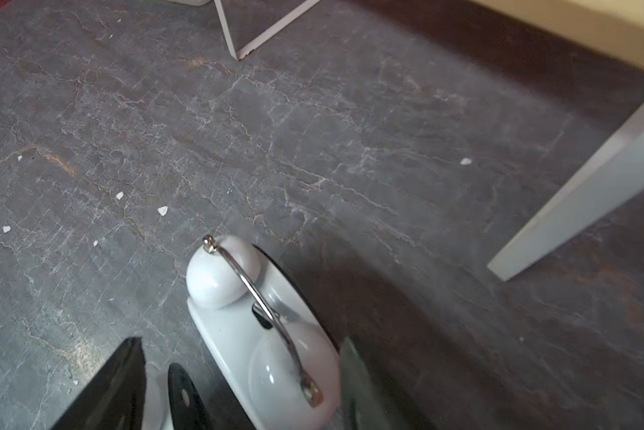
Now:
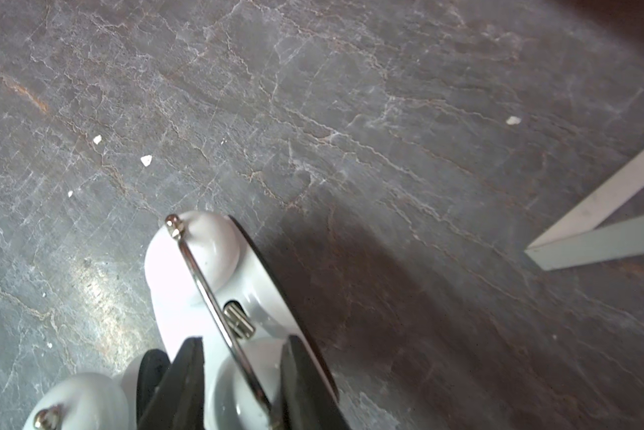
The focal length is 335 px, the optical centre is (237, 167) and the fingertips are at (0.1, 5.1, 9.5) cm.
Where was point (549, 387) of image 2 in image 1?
[522, 384]
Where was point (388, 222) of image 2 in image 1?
[372, 250]
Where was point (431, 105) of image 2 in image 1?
[399, 152]
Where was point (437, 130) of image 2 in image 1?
[406, 172]
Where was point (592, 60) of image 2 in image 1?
[521, 112]
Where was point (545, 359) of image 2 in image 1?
[516, 359]
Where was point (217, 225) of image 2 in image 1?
[242, 244]
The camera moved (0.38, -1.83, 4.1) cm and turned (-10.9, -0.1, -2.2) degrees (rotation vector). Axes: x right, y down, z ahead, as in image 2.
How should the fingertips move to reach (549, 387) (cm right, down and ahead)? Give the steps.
Same point in image 1: (522, 384)
Lens distortion: small
Corrected for the turn = (522, 384) rotated by (10.9, 0.1, 2.2) degrees = (489, 312)
Parallax in y = 312 − 387 = -75 px
Pixels from centre = 312 − 167 = 145 px
Depth = (focal length × move down − pixels from centre × move ahead) ÷ parallax = (335 × (-1.83) − 145 × 4.1) ÷ (-75) = (-613.05 − 594.5) ÷ (-75) = -1207.55 ÷ (-75) = 16.1 cm
Right of the camera ≈ 15.0 cm
Down from the camera ≈ 9.9 cm
Offset = (right, down, depth) − fingertips = (15.0, 9.9, 16.1) − (0.1, 5.1, 9.5) = (14.9, 4.8, 6.6) cm
Between the fingers? no
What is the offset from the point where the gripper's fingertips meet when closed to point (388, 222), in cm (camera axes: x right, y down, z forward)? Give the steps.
Same point in image 1: (372, 250)
Lens distortion: small, but non-square pixels can throw off triangulation
Depth ≈ 19.9 cm
Right of the camera ≈ 8.9 cm
Down from the camera ≈ 3.1 cm
Offset = (right, down, depth) − fingertips = (8.9, 3.1, 19.9) − (0.1, 5.1, 9.5) = (8.8, -2.0, 10.4) cm
Between the fingers? no
